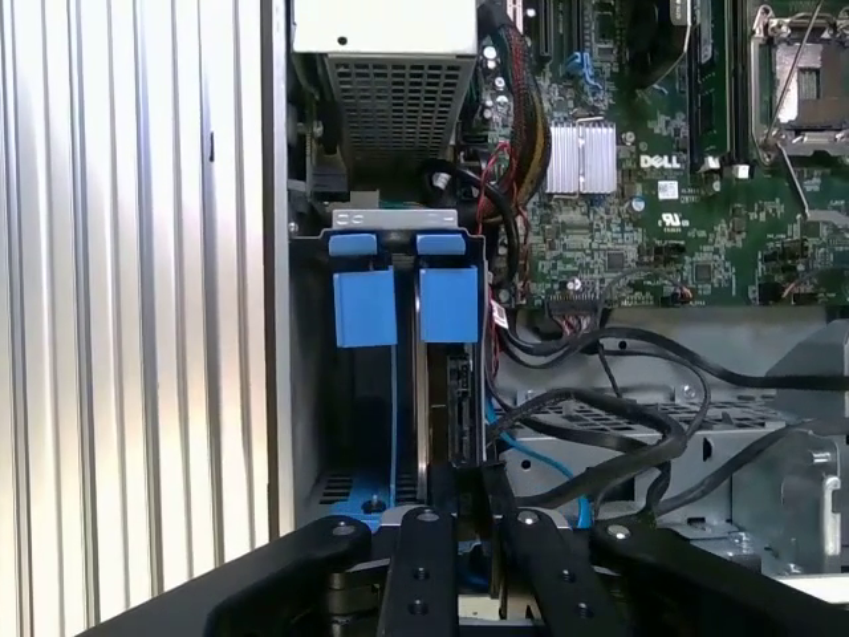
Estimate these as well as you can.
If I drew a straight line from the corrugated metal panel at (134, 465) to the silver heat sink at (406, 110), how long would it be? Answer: About 266 mm
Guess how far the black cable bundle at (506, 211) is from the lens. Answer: About 251 mm
